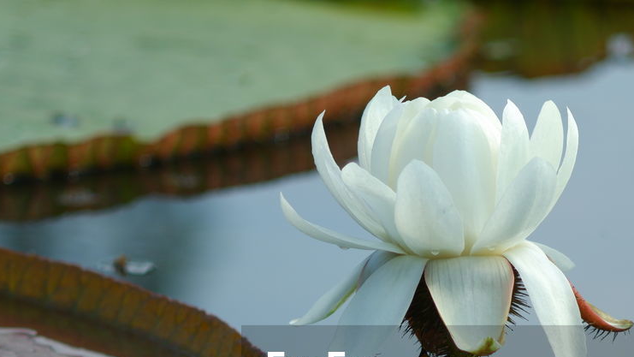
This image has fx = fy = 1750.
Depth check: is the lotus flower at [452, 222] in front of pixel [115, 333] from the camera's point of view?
yep
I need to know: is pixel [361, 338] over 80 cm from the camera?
yep
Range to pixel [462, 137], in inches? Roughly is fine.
about 50 in
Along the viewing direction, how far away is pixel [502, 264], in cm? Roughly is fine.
about 129 cm
